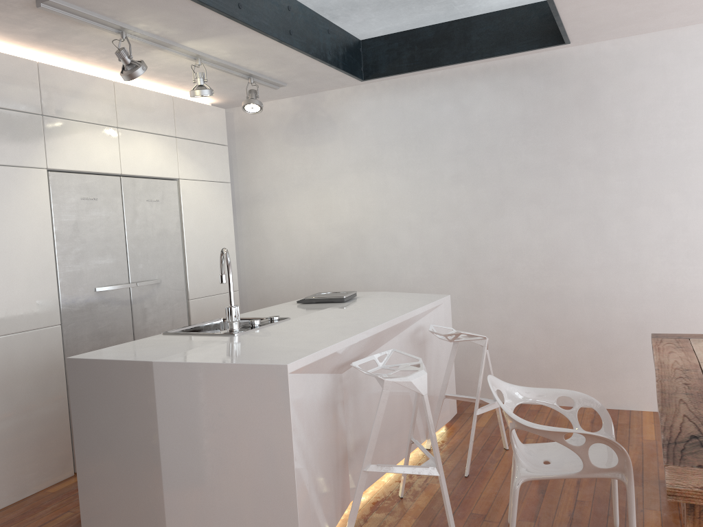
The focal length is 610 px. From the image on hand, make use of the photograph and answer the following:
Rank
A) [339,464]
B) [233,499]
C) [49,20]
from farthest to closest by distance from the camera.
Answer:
[49,20]
[339,464]
[233,499]

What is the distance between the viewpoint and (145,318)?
422cm

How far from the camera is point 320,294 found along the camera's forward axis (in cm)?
406

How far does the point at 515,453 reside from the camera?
94.2 inches

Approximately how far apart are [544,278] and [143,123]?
9.96 ft

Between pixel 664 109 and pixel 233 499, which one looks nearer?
pixel 233 499

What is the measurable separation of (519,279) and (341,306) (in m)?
1.50

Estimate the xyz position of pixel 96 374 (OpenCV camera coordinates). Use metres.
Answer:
(-1.02, 0.44, 2.42)

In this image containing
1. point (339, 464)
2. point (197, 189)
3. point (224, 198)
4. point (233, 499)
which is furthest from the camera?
point (224, 198)

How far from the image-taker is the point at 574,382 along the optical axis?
4315 mm

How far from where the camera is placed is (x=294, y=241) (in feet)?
17.1

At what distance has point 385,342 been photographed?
3.26m

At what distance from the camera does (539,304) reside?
4.38 meters

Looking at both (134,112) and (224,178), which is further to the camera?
(224,178)

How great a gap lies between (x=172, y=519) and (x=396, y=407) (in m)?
1.40

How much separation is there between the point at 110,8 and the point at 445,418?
3.05m

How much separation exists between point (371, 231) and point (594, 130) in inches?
70.6

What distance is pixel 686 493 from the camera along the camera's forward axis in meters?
1.33

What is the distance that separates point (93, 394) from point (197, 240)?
2389 millimetres

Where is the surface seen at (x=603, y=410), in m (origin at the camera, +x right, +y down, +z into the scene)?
(1.08, 0.63, 2.60)

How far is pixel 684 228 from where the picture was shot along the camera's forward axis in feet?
13.0

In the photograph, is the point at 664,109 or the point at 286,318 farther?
the point at 664,109

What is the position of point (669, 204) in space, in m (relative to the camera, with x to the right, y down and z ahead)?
(2.08, -0.39, 3.98)
